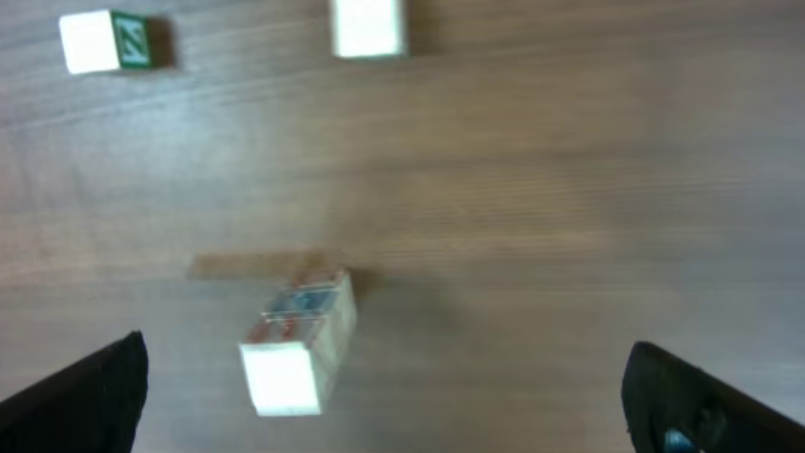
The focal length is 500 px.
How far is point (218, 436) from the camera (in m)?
0.33
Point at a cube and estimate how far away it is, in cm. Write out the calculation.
Location: (104, 34)
Edges: (103, 9), (107, 70)
Span in the image = sqrt((107 - 103)**2 + (70 - 9)**2) = 61 px
Real span ~ 3.1 cm
Distance = focal length * real span / span in the image = 500 * 3.1 / 61 = 25.4 cm
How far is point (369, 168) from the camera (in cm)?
28.1
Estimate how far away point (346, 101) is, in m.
0.28
